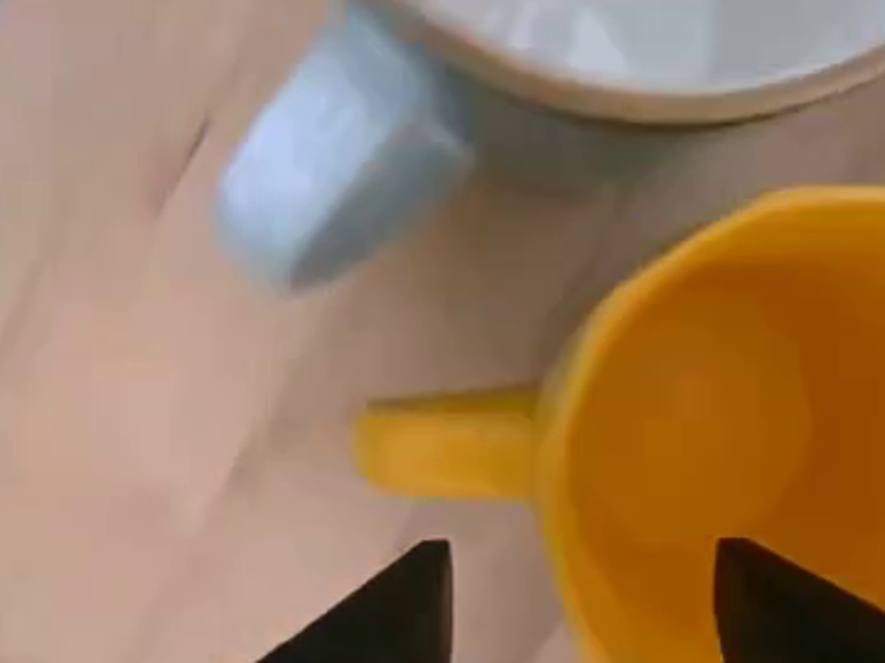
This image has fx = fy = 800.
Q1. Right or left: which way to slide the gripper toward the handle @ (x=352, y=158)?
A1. left

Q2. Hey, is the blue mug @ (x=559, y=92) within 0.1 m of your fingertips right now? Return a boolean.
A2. true

